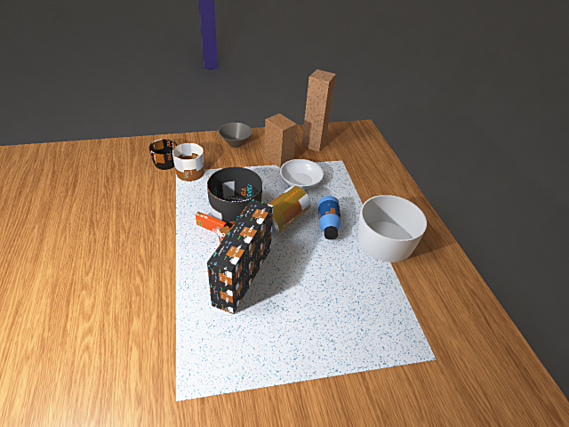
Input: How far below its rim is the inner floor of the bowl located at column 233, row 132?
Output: 0.04 m
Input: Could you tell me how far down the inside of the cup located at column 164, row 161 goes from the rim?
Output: 0.04 m
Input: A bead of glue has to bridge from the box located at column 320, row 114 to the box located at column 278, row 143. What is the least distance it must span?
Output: 0.07 m
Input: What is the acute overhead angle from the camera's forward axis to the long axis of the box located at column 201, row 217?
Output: 67 degrees
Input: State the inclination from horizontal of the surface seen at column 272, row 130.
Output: 89 degrees
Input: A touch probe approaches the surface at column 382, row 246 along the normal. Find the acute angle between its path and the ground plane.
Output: 5 degrees
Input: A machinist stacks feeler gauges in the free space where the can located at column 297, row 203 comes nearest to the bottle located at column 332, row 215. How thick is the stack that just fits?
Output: 0.02 m
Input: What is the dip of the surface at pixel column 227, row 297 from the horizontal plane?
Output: 90 degrees
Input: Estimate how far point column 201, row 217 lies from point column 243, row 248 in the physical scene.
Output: 0.22 m
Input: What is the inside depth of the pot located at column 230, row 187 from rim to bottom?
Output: 0.08 m
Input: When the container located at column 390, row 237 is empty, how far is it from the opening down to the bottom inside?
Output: 0.07 m
